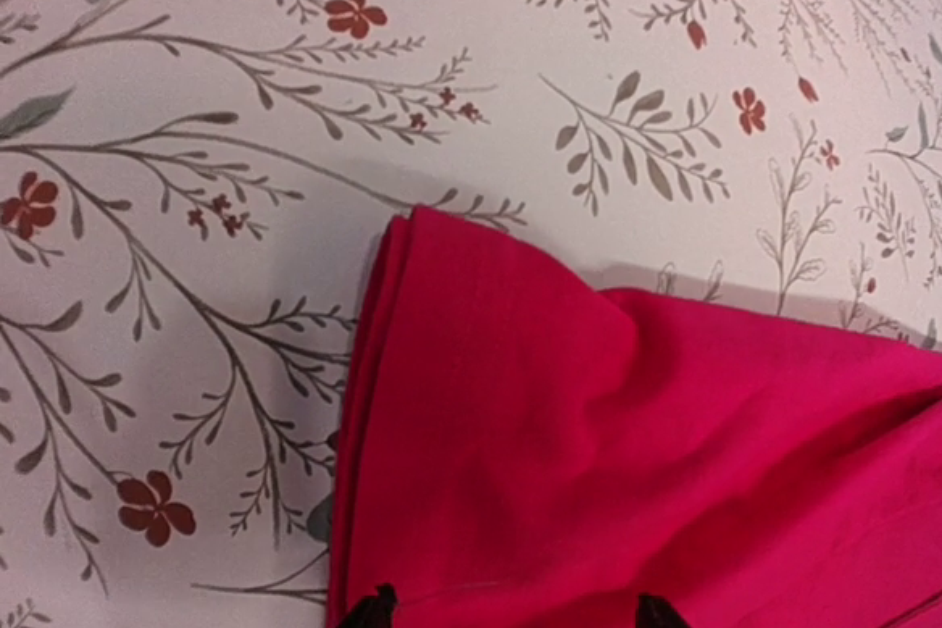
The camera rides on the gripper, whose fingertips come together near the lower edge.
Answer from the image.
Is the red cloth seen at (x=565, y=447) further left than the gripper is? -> No
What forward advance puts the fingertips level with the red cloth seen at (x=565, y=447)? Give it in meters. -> 0.039 m.
